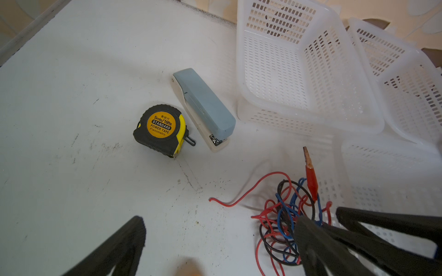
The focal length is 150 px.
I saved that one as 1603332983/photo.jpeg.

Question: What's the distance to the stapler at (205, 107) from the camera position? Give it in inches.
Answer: 9.3 in.

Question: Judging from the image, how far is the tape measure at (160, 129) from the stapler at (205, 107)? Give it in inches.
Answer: 2.9 in.

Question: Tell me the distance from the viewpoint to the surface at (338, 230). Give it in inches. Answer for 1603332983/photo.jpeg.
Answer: 5.2 in.

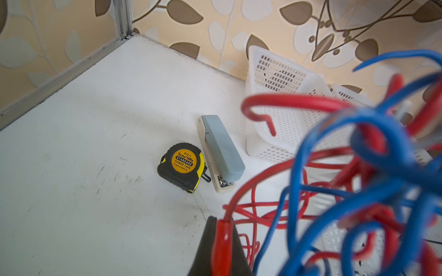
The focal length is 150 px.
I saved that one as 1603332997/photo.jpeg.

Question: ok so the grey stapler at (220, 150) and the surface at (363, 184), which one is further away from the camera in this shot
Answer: The grey stapler at (220, 150).

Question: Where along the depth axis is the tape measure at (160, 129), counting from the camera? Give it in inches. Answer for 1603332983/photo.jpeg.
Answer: 9.1 in.

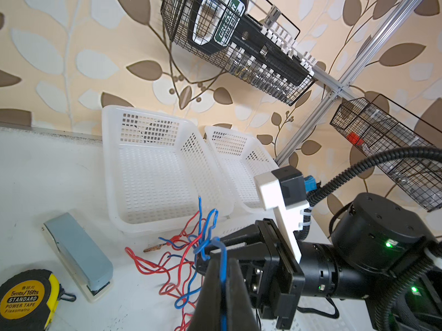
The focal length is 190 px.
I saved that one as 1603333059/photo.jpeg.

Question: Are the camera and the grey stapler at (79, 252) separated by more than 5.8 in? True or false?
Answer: True.

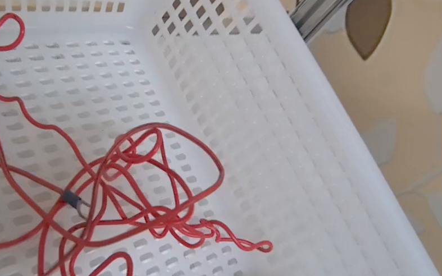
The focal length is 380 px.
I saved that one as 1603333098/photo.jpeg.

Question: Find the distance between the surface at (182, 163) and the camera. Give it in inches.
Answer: 11.4 in.

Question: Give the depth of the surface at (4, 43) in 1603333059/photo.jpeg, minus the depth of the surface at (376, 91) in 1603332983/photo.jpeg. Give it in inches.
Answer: 3.2 in.

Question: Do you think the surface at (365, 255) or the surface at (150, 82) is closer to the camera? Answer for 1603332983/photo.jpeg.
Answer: The surface at (365, 255).

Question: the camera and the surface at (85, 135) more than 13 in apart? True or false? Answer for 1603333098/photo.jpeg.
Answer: False.

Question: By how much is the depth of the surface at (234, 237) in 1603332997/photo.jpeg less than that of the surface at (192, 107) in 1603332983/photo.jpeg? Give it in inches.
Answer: 7.8 in.

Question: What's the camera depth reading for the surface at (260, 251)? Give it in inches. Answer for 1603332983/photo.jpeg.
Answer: 9.2 in.

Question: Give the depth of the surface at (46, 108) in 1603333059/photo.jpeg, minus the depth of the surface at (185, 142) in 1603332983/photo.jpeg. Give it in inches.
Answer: 7.8 in.

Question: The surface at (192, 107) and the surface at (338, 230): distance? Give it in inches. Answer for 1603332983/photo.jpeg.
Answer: 9.4 in.

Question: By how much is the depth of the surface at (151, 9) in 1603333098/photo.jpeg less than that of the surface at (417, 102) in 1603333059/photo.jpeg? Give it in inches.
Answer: 10.2 in.

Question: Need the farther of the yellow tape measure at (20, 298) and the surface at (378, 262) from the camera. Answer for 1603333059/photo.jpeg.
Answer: The yellow tape measure at (20, 298).

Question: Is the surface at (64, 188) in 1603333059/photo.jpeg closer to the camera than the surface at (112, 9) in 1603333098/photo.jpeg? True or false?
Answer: False.

